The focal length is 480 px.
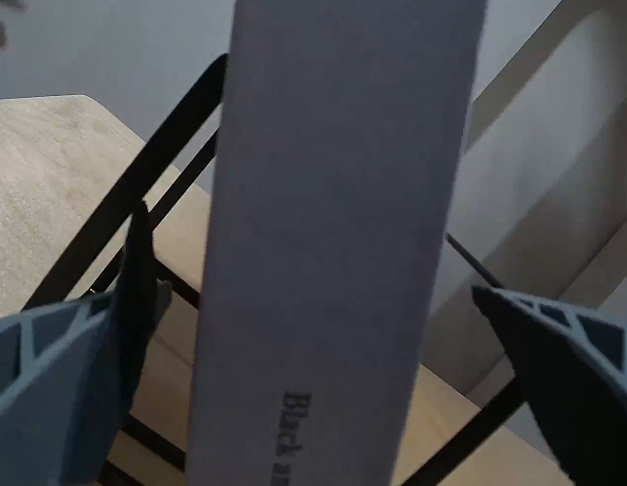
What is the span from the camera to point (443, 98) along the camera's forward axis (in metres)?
0.066

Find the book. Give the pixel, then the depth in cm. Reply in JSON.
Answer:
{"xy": [360, 80], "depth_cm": 6.5}

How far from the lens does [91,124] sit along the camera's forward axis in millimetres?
396

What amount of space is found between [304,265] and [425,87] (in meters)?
0.032

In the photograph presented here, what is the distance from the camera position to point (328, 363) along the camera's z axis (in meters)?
0.078

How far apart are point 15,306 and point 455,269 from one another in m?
1.553

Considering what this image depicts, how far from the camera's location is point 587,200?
158.3 centimetres

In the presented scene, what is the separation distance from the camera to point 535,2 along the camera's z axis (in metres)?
1.181

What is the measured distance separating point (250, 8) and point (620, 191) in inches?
74.17

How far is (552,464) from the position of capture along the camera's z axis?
602mm

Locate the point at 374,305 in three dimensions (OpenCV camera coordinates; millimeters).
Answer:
(9, 10, 76)

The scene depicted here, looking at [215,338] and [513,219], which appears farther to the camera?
[513,219]

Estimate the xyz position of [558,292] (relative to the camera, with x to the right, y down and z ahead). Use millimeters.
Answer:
(882, 198, 1682)

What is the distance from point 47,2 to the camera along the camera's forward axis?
129.0 centimetres

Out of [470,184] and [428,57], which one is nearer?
[428,57]

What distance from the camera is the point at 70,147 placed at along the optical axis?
0.337 meters

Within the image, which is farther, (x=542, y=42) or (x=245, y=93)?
(x=542, y=42)

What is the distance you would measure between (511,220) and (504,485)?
4.246ft
